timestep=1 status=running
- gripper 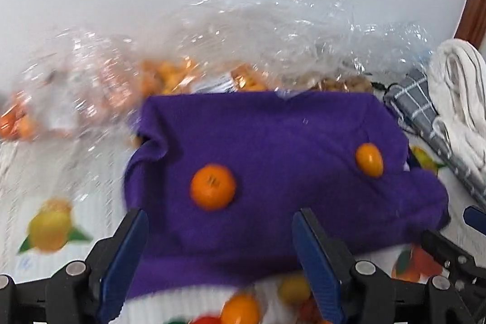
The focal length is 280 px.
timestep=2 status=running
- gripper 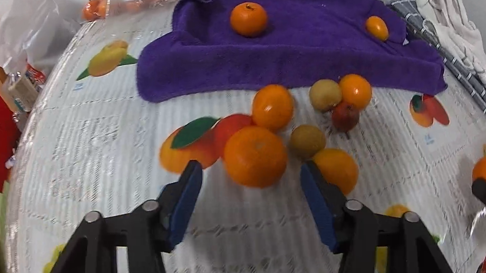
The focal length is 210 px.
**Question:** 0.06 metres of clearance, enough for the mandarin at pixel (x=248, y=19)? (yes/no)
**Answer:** Yes.

